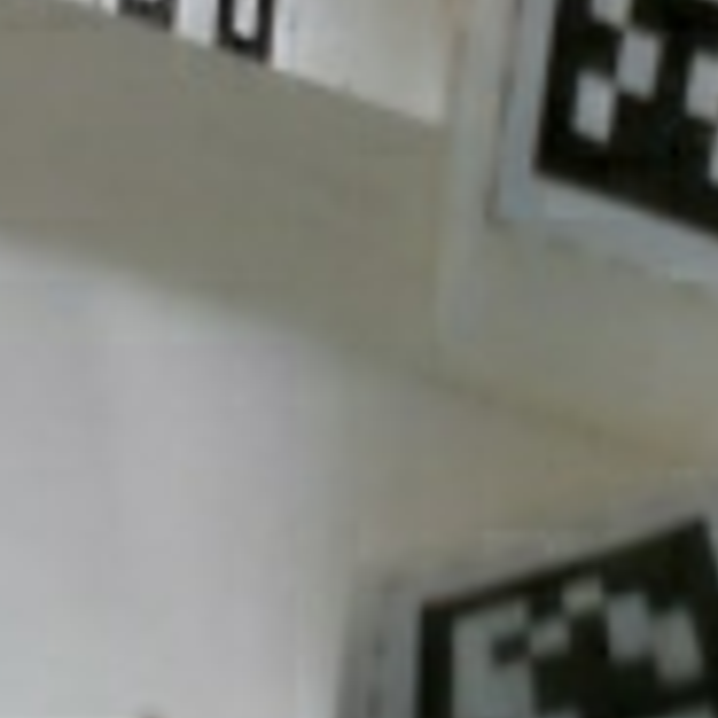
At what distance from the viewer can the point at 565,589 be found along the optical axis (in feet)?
0.259

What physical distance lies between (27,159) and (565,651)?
1.93 inches

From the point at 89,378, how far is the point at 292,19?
7.1 centimetres

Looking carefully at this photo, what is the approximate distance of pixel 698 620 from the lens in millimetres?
75

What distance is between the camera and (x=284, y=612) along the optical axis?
9.9 cm

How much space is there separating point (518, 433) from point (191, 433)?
0.99 inches

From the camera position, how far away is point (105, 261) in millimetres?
94

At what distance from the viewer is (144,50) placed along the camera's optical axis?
0.367 ft

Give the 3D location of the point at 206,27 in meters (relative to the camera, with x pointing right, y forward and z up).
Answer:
(-0.020, 0.162, 0.025)

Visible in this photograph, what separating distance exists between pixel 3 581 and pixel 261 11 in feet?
0.236

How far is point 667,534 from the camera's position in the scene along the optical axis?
0.258 ft

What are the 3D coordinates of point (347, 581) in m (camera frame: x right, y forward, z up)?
(-0.001, 0.098, -0.010)

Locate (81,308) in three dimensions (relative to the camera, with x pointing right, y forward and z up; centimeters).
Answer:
(-2.1, 9.4, 0.2)

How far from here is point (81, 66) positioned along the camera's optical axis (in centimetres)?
10.9

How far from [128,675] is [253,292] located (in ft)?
0.067

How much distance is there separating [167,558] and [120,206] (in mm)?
16

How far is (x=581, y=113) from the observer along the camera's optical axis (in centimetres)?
8.7

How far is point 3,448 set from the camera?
0.098 meters
